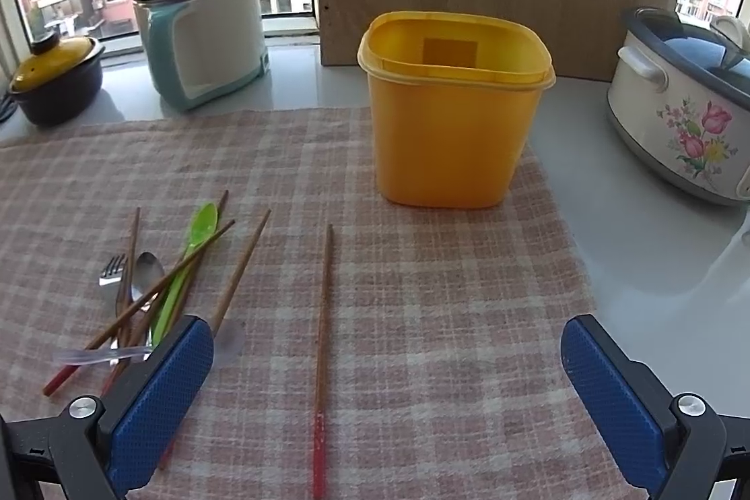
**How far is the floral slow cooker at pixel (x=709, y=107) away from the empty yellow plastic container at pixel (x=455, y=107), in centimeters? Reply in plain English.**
The segment joining the floral slow cooker at pixel (x=709, y=107) and the empty yellow plastic container at pixel (x=455, y=107) has a length of 26.8 cm.

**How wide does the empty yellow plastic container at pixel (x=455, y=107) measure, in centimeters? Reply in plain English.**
From the image, the width of the empty yellow plastic container at pixel (x=455, y=107) is estimated at 12.2 cm.

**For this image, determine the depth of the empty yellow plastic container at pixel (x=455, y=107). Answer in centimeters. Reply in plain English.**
From where the picture was taken, the empty yellow plastic container at pixel (x=455, y=107) is about 27.9 cm away.

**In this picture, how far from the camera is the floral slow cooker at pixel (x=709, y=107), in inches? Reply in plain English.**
The floral slow cooker at pixel (x=709, y=107) sits 12.0 in from the camera.

